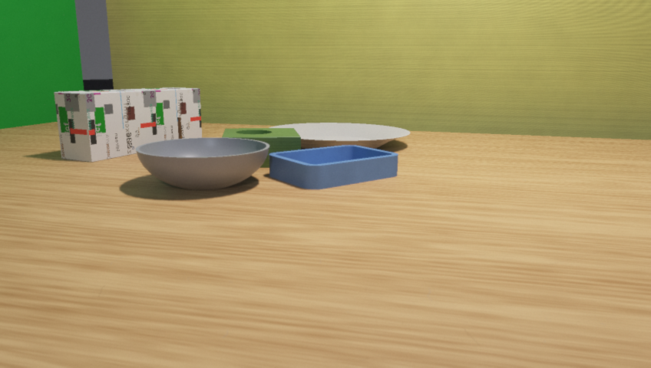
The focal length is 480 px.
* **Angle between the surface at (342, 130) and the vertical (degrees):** 69
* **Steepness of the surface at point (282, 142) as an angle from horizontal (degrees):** 90
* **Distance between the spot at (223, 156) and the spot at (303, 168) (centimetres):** 8
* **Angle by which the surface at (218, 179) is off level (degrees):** 45
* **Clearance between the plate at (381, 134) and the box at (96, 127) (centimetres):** 10
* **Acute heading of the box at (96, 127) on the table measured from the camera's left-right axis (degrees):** 66
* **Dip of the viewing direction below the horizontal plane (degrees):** 13
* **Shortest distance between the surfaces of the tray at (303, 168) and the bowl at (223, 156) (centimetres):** 1
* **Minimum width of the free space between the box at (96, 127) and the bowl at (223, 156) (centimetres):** 12
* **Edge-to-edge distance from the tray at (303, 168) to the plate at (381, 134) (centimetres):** 5
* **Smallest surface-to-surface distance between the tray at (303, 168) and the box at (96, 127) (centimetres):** 22
